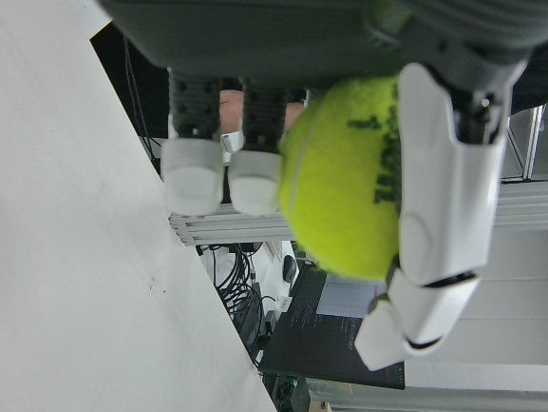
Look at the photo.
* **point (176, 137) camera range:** 12.8 cm
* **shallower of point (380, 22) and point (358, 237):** point (380, 22)
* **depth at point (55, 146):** 47.2 cm
